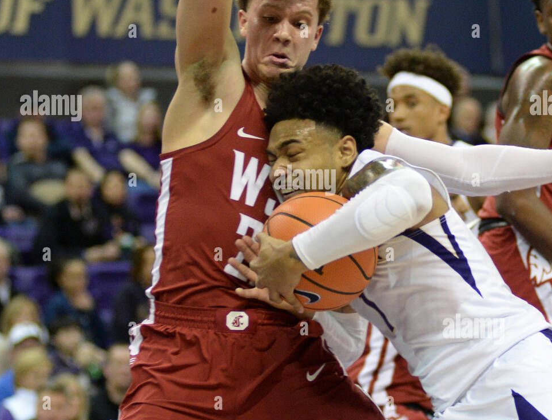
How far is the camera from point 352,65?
43.3ft

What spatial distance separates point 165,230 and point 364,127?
881mm

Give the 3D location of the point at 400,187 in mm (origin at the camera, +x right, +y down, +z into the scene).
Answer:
(426, -77, 3191)

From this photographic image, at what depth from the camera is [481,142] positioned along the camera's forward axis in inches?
430

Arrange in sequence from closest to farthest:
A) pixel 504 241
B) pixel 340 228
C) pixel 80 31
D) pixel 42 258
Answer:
pixel 340 228, pixel 504 241, pixel 42 258, pixel 80 31

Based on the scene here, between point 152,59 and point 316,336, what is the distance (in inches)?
375

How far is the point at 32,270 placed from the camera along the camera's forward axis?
8.95 meters

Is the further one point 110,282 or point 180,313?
point 110,282

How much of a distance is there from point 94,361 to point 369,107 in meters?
4.56

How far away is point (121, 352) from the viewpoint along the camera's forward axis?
7.11m

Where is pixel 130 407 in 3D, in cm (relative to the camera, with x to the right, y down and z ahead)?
(-55, 74, 355)

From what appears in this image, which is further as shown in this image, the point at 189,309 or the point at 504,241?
the point at 504,241

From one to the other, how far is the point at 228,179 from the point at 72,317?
502 centimetres

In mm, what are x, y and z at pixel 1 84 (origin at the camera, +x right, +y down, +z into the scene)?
(-3763, -1722, 12961)

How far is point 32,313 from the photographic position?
7.84 m

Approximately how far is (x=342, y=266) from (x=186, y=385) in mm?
738

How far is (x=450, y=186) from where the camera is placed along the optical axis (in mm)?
3864

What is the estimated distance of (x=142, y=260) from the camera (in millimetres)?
8401

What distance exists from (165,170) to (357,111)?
0.79 meters

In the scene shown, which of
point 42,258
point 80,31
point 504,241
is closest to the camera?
point 504,241

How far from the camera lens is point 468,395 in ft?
11.0

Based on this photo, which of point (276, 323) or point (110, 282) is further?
point (110, 282)

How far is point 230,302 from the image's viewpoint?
11.7 ft
